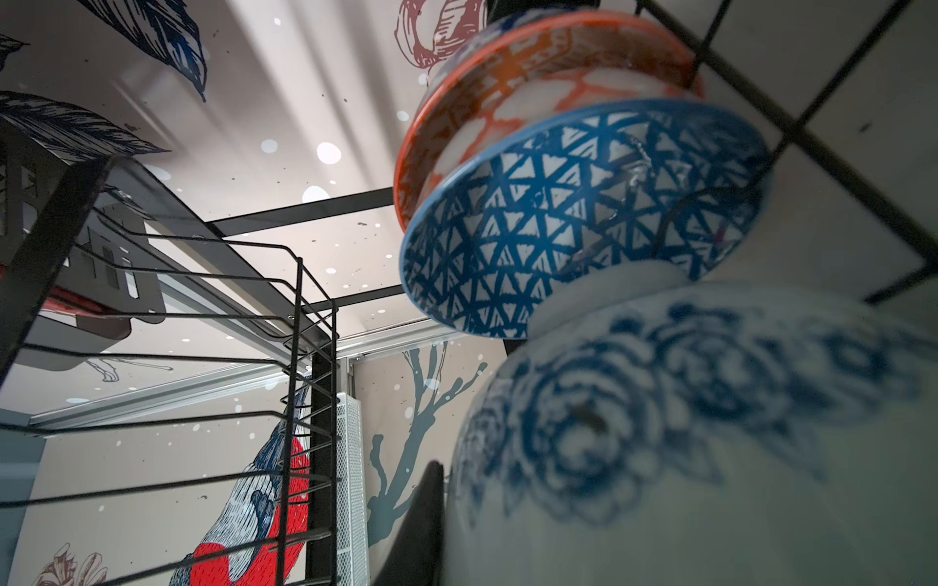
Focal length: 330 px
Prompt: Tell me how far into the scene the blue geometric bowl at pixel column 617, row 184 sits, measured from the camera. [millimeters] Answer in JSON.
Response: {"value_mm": 140}

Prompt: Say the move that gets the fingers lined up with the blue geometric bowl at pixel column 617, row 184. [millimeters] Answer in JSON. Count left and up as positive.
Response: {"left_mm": -66, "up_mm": 61}

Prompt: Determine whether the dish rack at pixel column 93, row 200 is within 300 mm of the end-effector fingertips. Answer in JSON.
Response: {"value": true}

